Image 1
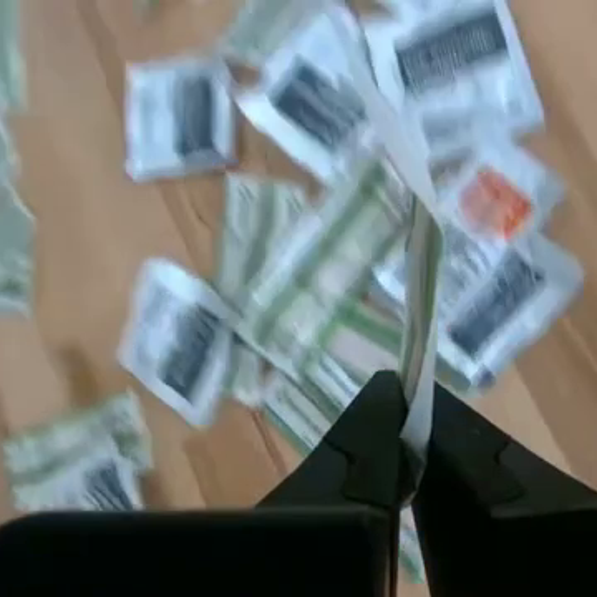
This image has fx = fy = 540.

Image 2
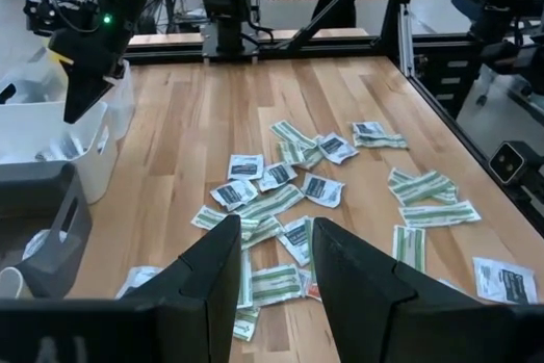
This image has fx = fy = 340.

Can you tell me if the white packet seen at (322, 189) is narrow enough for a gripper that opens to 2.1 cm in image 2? no
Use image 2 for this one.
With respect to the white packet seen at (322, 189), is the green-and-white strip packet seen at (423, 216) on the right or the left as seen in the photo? right
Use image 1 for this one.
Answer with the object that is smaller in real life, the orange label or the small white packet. the orange label
